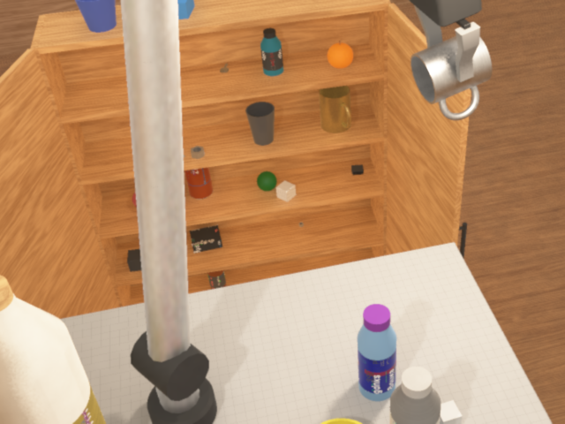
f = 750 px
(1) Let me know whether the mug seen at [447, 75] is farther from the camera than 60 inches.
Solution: no
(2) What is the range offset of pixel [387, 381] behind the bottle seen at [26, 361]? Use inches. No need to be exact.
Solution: 8 inches
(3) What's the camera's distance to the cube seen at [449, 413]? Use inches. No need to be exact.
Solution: 33 inches
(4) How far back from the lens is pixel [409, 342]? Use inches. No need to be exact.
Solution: 37 inches
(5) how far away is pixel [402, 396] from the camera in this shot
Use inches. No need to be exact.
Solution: 29 inches
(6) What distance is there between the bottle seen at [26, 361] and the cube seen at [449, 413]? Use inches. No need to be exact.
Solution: 18 inches
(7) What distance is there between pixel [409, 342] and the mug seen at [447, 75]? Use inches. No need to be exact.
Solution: 14 inches
